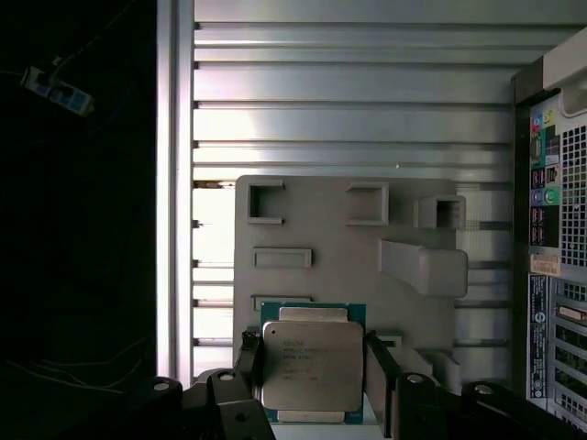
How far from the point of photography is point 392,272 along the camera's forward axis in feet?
1.039

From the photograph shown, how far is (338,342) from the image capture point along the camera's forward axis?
0.150 metres

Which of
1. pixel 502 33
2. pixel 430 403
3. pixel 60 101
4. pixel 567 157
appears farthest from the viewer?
pixel 60 101

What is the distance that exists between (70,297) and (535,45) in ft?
4.467

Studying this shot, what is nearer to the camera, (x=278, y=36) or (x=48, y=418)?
(x=278, y=36)

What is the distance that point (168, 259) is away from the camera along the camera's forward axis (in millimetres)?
362

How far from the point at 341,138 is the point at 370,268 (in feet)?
0.429

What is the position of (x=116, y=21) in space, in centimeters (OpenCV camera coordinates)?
(-58.1, -68.0, 118.9)

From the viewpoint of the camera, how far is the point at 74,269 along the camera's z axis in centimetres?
119.9

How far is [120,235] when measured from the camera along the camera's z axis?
119.8cm

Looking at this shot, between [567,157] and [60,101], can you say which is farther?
[60,101]

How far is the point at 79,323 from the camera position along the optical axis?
1.207 meters

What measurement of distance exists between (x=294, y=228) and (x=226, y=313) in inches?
4.33

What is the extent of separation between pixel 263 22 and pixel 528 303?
1.240 feet

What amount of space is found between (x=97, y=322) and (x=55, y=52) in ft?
2.967

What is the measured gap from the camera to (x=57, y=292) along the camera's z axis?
3.944 feet

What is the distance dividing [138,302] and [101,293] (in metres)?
0.127

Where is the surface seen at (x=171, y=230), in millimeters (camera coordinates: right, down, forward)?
(-121, 4, 364)

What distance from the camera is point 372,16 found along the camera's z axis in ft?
1.178

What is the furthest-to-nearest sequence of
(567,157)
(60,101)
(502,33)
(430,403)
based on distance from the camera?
(60,101)
(502,33)
(567,157)
(430,403)

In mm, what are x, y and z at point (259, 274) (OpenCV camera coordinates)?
(-32, 47, 356)

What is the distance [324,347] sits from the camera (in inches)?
5.92

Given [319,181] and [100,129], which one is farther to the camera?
[100,129]
